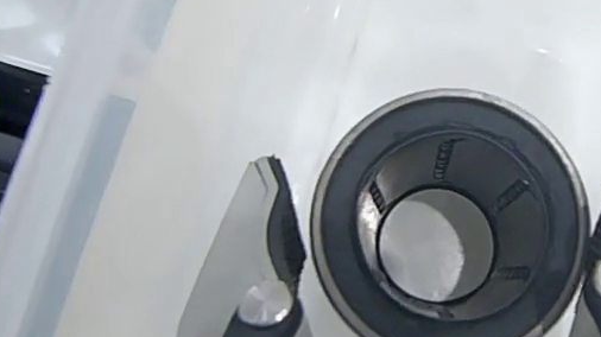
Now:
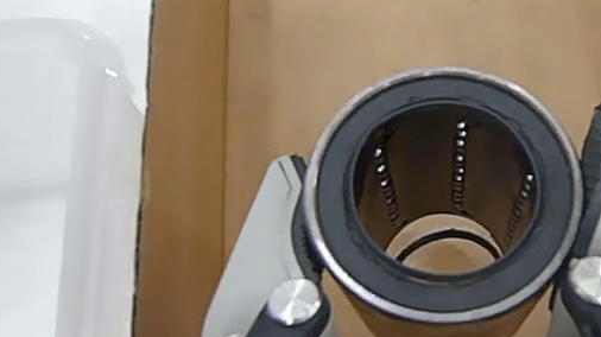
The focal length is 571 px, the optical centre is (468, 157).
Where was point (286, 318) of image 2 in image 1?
on the gripper
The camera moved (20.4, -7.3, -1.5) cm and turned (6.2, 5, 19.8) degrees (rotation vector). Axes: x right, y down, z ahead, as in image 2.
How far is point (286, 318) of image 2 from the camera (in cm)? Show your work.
Same point in image 1: it moves with the camera, so can't triangulate
Estimated depth: about 8.6 cm
